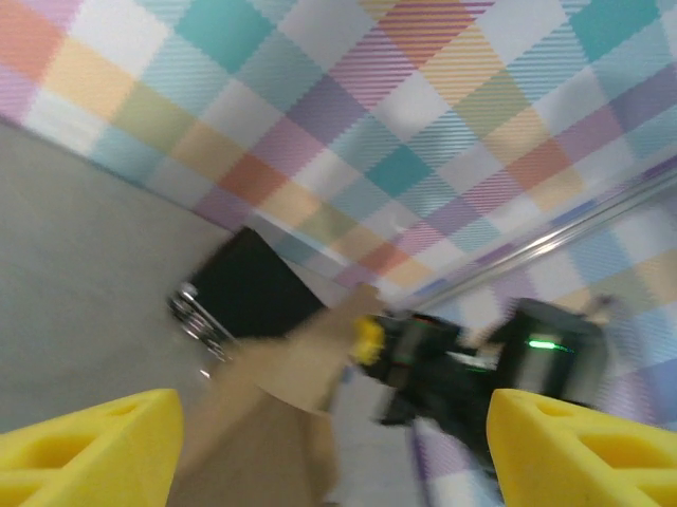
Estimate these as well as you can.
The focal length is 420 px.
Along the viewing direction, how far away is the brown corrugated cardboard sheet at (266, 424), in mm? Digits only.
620
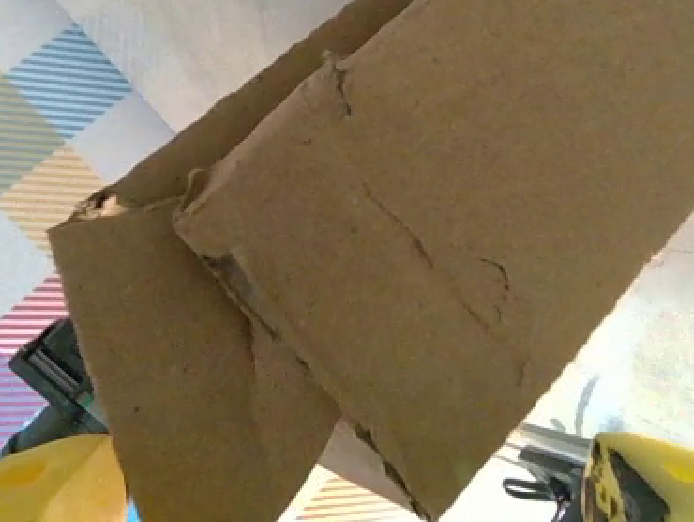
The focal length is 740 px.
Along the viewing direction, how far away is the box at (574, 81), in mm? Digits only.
105
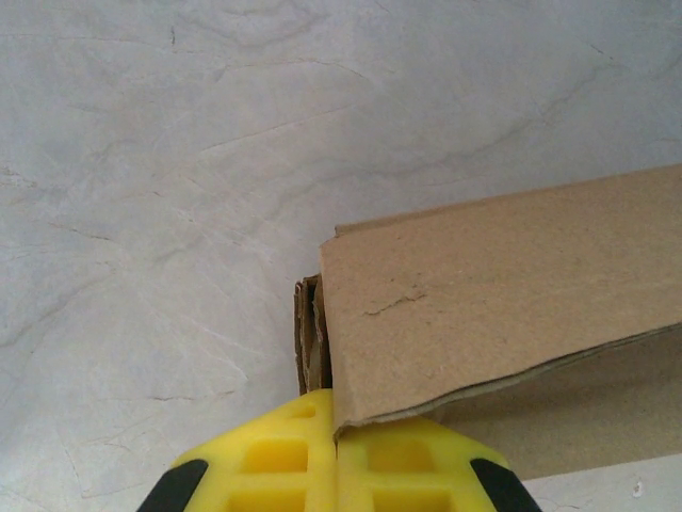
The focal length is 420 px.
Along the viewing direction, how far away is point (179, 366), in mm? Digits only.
245
